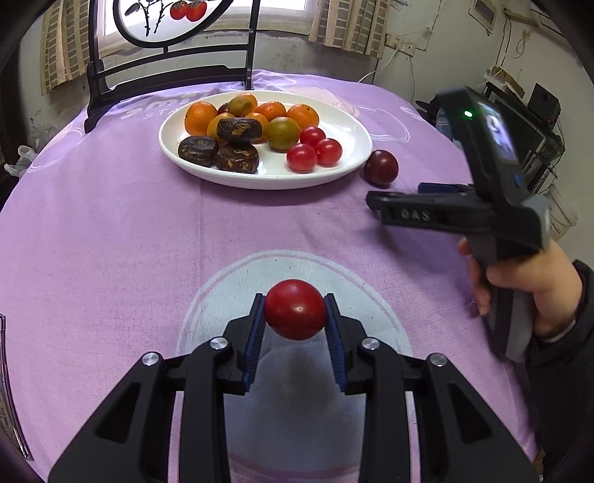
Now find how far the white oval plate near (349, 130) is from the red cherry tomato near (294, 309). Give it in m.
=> 0.27 meters
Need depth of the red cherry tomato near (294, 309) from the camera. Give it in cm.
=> 10 centimeters
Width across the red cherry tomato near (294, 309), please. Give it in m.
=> 0.03 meters
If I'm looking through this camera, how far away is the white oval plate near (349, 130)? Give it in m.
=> 0.28 meters
